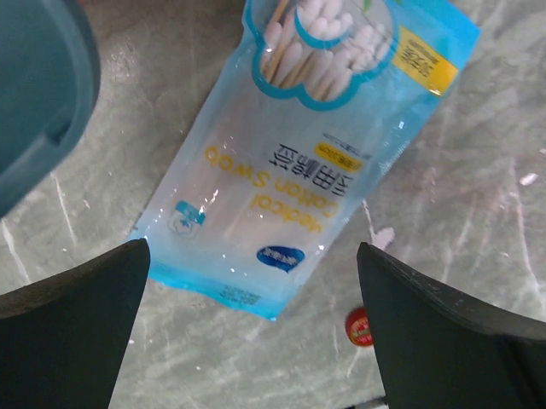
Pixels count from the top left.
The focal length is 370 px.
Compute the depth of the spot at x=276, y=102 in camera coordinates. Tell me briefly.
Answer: Its depth is about 5.7 inches.
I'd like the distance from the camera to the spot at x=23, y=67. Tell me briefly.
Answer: It's roughly 5.6 inches from the lens.
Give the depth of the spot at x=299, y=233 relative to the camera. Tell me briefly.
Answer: Close to 7.0 inches.
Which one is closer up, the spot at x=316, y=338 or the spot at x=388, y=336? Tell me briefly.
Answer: The spot at x=388, y=336 is closer.
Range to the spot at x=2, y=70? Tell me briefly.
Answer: It's 5.5 inches away.
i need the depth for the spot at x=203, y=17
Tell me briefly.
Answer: Roughly 5.6 inches.
